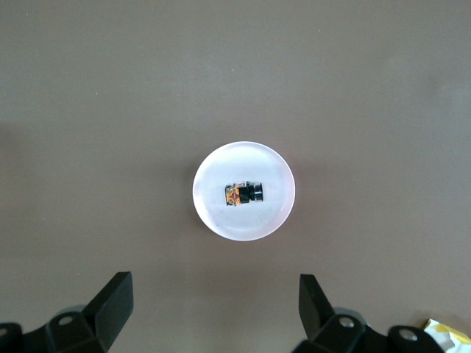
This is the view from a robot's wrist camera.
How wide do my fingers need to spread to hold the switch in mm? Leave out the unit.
35
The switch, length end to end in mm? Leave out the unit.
66
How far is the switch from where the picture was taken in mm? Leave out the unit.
501
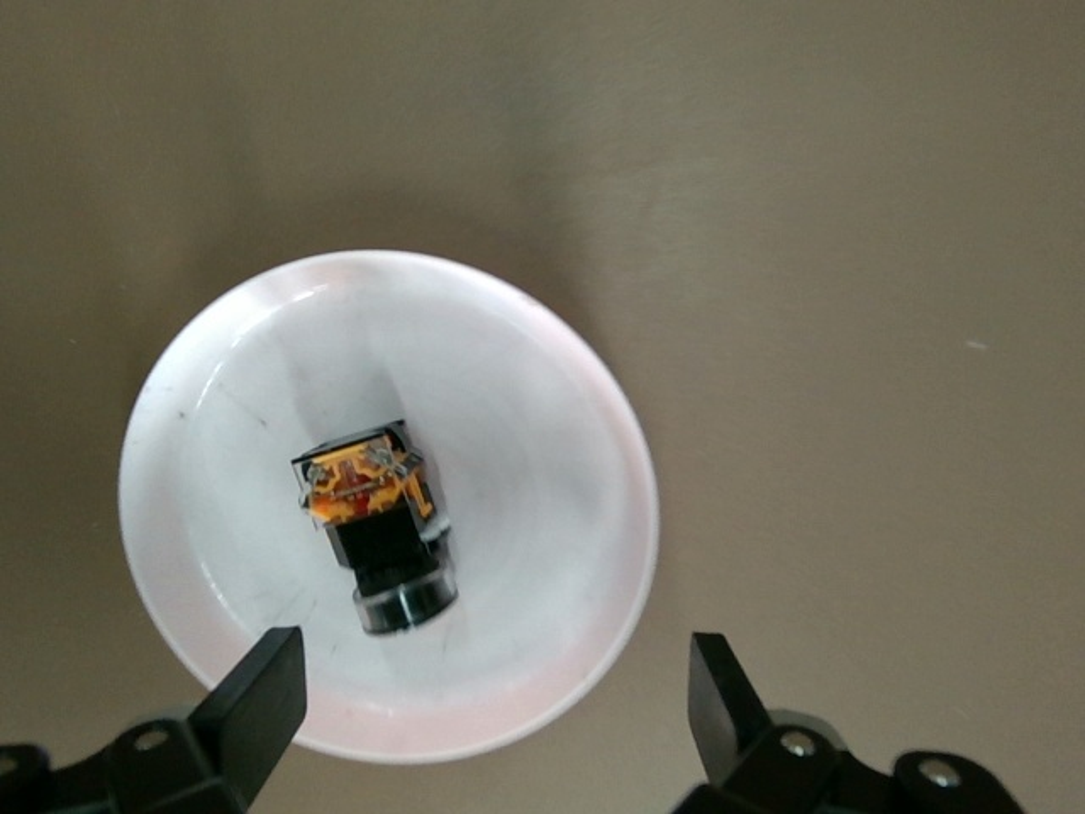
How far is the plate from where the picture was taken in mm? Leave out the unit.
226
